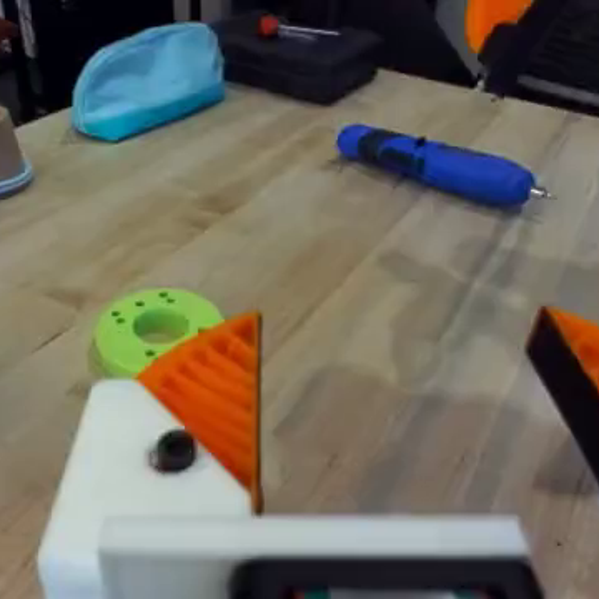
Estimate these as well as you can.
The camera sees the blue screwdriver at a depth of 58.3 centimetres.
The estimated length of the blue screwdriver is 21.9 centimetres.
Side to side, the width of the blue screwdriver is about 4.0 centimetres.
